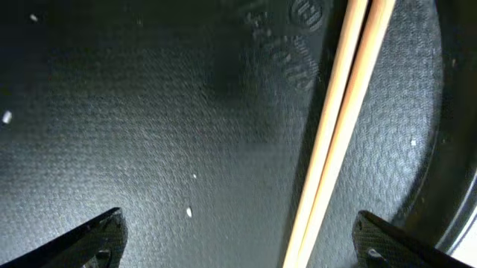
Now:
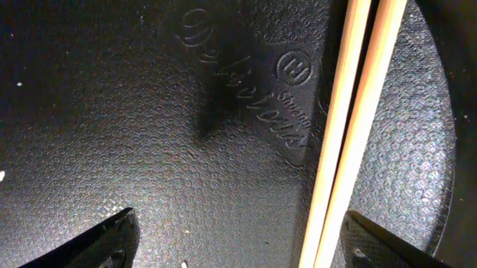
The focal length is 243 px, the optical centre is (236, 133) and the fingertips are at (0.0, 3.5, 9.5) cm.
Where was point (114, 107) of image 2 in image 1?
[132, 46]
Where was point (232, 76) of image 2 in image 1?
[248, 17]
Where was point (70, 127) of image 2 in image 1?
[84, 66]
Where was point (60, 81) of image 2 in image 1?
[77, 16]
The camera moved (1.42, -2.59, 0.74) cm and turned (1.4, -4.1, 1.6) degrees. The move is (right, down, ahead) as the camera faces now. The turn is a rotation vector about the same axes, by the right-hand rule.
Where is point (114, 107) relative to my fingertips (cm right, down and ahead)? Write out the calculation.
In image 1: (132, 46)
Lens distortion: small
With the camera's turn undone = (132, 46) rotated by (-1.4, 4.1, -1.6) degrees = (151, 58)
Parallax in y = 58 - 107 = -49 px
Pixels from centre = 58 - 133 = -75 px
Depth = (focal length · move down - pixels from centre · move ahead) / parallax = (243 · (-2.59) - (-75) · 0.74) / (-49) = (-629.37 - (-55.5)) / (-49) = -573.87 / (-49) = 11.7 cm
Right of the camera = (x - centre x) · depth / focal length = (114 - 236) · 11.7 / 243 = -5.9 cm
Down from the camera = (y - centre y) · depth / focal length = (107 - 133) · 11.7 / 243 = -1.3 cm
From the fingertips = (right, down, depth) - fingertips = (-5.9, -1.3, 11.7) - (0.0, 3.5, 9.5) = (-5.9, -4.8, 2.2) cm
Between the fingers? no
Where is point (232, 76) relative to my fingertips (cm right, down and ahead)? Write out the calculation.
In image 1: (248, 17)
Lens distortion: small
With the camera's turn undone = (248, 17) rotated by (-1.4, 4.1, -1.6) degrees = (262, 23)
Parallax in y = 23 - 76 = -53 px
Pixels from centre = 23 - 133 = -110 px
Depth = (focal length · move down - pixels from centre · move ahead) / parallax = (243 · (-2.59) - (-110) · 0.74) / (-53) = (-629.37 - (-81.4)) / (-53) = -547.97 / (-53) = 10.3 cm
Right of the camera = (x - centre x) · depth / focal length = (232 - 236) · 10.3 / 243 = -0.2 cm
Down from the camera = (y - centre y) · depth / focal length = (76 - 133) · 10.3 / 243 = -2.4 cm
From the fingertips = (right, down, depth) - fingertips = (-0.2, -2.4, 10.3) - (0.0, 3.5, 9.5) = (-0.2, -5.9, 0.8) cm
Between the fingers? no
